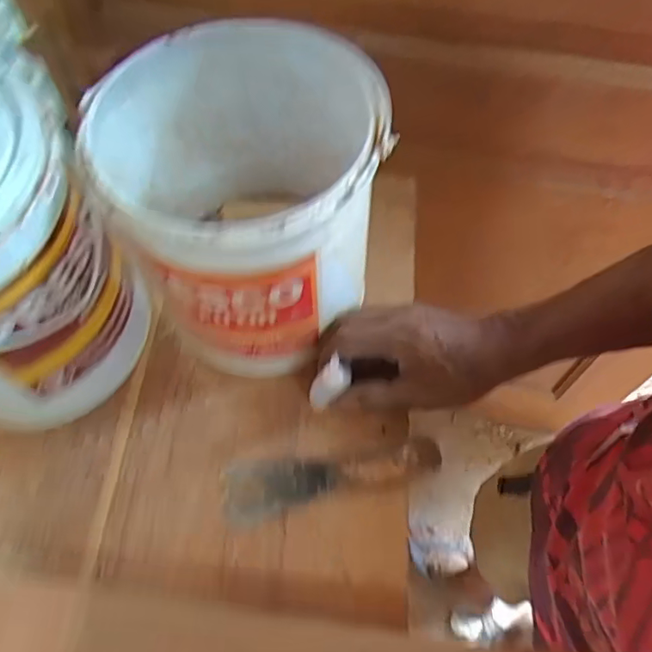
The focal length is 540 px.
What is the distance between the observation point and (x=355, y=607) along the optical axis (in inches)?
14.46

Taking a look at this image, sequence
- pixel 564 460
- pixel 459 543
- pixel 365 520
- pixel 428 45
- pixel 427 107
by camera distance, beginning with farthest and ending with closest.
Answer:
1. pixel 459 543
2. pixel 427 107
3. pixel 428 45
4. pixel 564 460
5. pixel 365 520

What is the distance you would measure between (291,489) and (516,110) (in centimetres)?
50.4

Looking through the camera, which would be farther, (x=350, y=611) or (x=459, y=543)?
(x=459, y=543)

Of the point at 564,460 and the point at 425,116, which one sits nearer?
the point at 564,460

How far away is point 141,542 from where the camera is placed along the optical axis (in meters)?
0.393

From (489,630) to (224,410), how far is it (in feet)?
3.215

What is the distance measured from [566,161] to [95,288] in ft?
1.846

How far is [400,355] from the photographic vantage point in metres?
0.387

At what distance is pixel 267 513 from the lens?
1.331ft

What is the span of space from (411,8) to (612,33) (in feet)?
0.673

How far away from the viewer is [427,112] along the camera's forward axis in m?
0.676

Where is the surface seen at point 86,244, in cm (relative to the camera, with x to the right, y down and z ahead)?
(-15.8, -5.4, 35.5)

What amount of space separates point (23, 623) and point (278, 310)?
0.274m

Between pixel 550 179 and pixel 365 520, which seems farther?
pixel 550 179

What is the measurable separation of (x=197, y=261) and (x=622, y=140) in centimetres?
55.9

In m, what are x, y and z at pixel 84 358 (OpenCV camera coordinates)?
(-0.180, 0.024, 0.400)

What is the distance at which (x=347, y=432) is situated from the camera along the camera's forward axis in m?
0.426

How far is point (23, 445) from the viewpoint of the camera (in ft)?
1.389

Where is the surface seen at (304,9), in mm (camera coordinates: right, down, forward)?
(-24, -359, 609)

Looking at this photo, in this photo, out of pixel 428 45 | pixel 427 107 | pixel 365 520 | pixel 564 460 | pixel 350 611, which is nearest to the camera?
pixel 350 611

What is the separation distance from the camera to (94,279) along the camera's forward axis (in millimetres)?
363

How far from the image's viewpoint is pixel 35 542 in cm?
39.2
